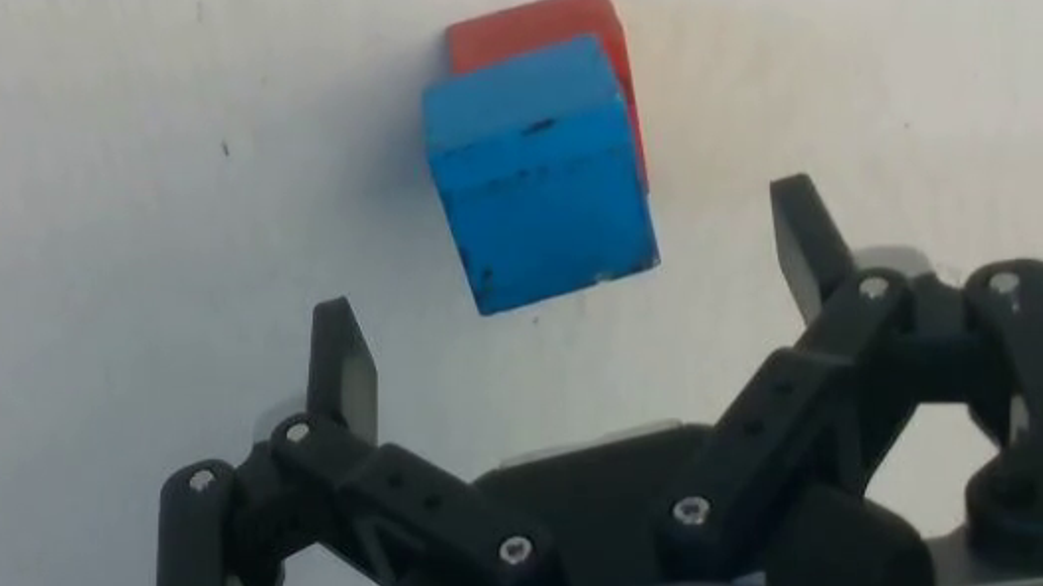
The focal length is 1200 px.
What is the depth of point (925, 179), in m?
0.406
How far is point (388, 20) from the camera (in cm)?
37.2
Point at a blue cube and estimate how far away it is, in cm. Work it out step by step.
Location: (541, 177)
Endpoints: (506, 62), (572, 291)
Apparent span = √((572 − 506)² + (291 − 62)²) = 238 px
Physical span ≈ 6.3 cm
Distance from the camera = focal length × physical span ÷ apparent span = 1200 × 6.3 ÷ 238 = 31.8 cm
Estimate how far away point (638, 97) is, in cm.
38.8
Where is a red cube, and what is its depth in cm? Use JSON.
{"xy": [545, 34], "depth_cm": 34.2}
